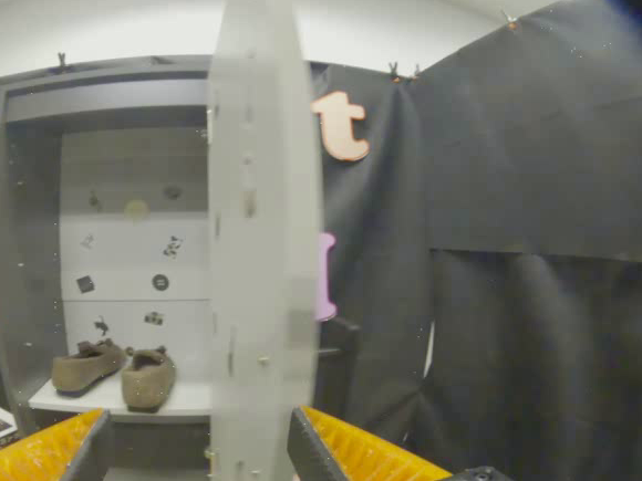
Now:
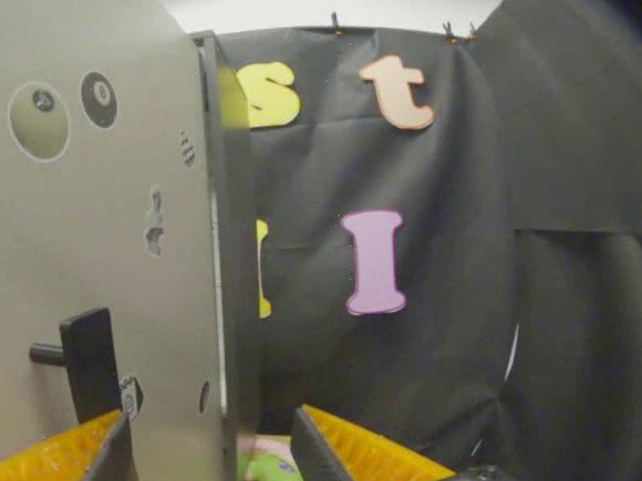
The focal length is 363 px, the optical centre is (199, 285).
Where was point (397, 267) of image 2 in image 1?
[330, 281]
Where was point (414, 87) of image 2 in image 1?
[355, 122]
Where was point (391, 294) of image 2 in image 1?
[324, 305]
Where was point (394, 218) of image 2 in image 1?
[328, 239]
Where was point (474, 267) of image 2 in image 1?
[395, 280]
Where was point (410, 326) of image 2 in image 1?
[338, 332]
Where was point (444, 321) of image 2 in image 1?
[369, 327]
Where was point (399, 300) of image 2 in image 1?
[330, 310]
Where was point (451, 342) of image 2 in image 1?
[375, 344]
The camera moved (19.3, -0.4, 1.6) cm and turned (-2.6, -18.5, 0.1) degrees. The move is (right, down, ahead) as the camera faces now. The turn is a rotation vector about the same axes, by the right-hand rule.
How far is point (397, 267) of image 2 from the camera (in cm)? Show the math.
In image 1: (330, 281)
Lens distortion: too large to triangulate
Depth by eye: about 88.1 cm
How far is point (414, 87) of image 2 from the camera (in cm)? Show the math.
In image 1: (355, 122)
Lens distortion: too large to triangulate
Depth by eye: about 77.0 cm
